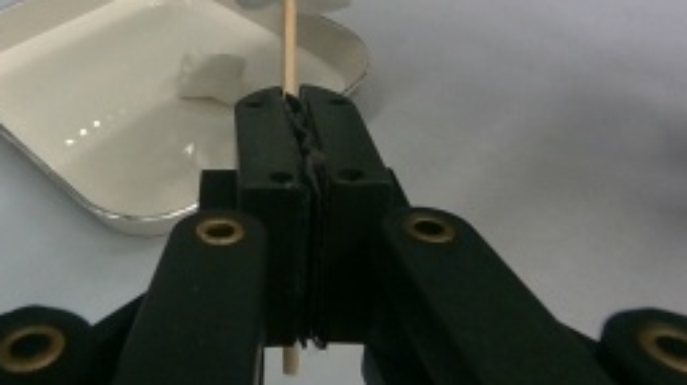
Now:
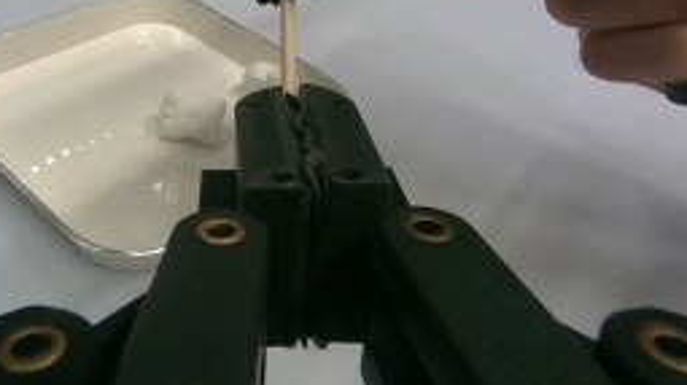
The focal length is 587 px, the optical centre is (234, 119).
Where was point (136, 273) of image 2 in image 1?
[153, 237]
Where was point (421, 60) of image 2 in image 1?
[445, 4]
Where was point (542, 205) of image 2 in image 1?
[577, 148]
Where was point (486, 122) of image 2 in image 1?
[515, 64]
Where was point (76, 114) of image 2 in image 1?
[90, 82]
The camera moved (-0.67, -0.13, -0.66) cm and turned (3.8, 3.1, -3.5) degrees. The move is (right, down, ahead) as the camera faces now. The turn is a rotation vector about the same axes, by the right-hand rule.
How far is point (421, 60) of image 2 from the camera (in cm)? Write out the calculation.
Match in image 1: (445, 4)
Lens distortion: small
Corrected for the turn = (445, 4) rotated by (-3.8, -3.1, 3.5) degrees = (413, 57)
Shift in x = 413 − 421 = -8 px, too small to triangulate
Depth ≈ 34.7 cm
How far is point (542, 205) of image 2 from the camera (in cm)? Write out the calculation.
Match in image 1: (577, 148)
Lens distortion: small
Corrected for the turn = (577, 148) rotated by (-3.8, -3.1, 3.5) degrees = (534, 205)
Shift in x = 534 − 542 = -8 px, too small to triangulate
Depth ≈ 26.1 cm
